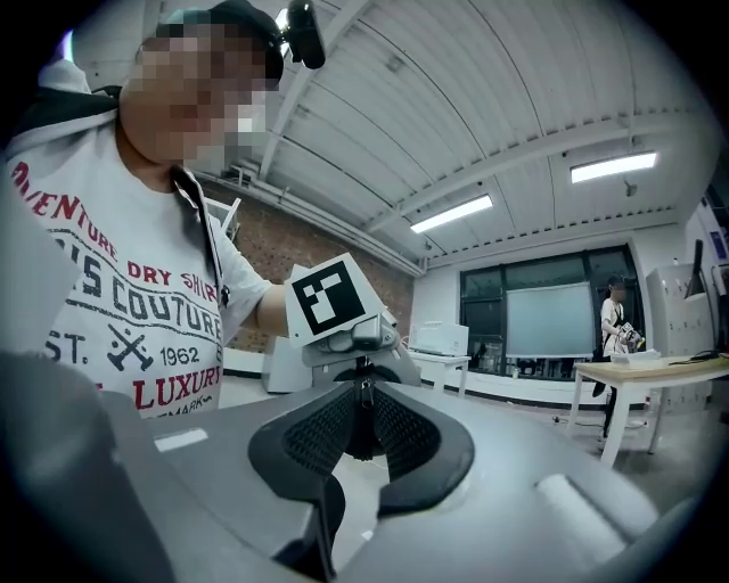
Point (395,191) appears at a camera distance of 255 cm.
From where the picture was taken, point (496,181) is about 189 cm away.
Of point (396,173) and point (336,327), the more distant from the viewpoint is point (396,173).
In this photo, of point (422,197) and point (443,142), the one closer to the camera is point (443,142).
